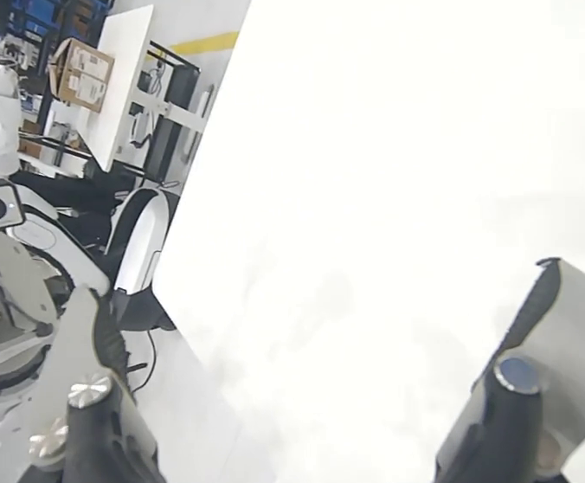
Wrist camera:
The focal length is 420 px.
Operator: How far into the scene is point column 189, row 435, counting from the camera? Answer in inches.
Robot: 73 in
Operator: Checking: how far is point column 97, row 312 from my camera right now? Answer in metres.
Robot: 0.11 m
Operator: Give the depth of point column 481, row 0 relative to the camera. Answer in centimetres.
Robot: 31 cm
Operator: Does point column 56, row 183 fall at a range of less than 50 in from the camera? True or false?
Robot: false
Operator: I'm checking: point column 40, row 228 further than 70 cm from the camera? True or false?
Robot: true
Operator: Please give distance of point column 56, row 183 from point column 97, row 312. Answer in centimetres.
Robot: 265 cm
